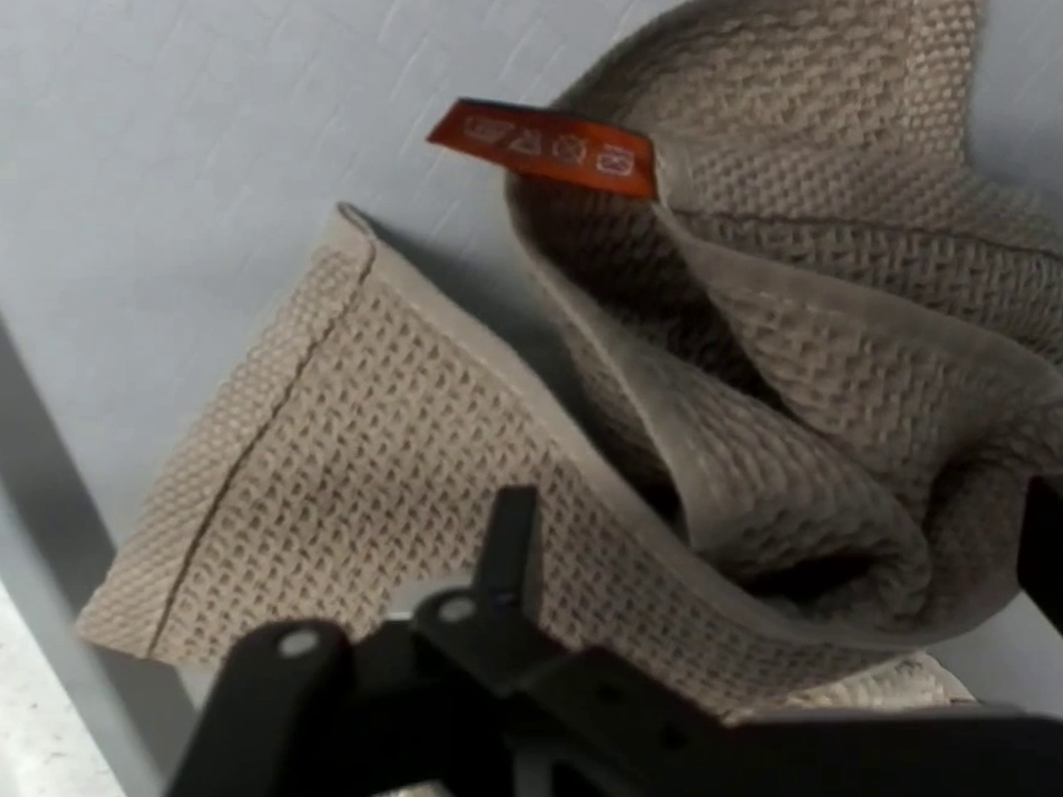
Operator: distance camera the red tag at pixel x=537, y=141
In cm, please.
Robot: 16.1 centimetres
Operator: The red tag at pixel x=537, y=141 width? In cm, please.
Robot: 1.1 centimetres
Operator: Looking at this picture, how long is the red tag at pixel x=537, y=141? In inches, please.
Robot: 1.6 inches
